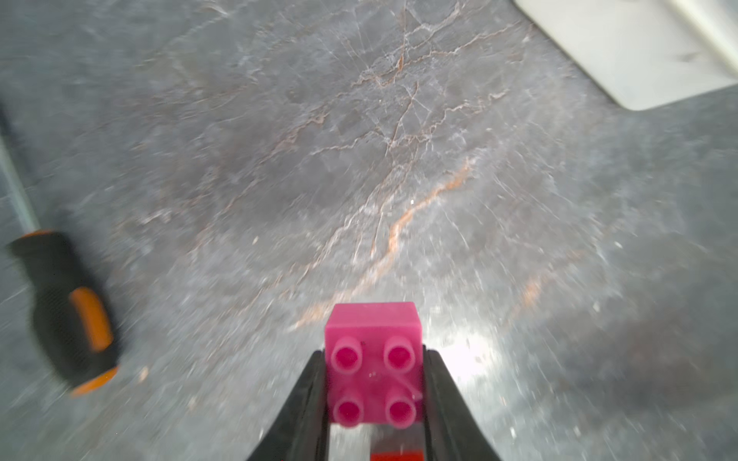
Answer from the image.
what move, relative to the hand itself, reaches the pink brick at <373, 332>
Report lengths in meters. Just the number. Count right and up and forward as positive.
0.000, 0.023, -0.004
how far sideways is the black-and-orange screwdriver at <70, 319> from the tool tip
Report lengths in meters. Just the number. Count right as positive.
-0.146
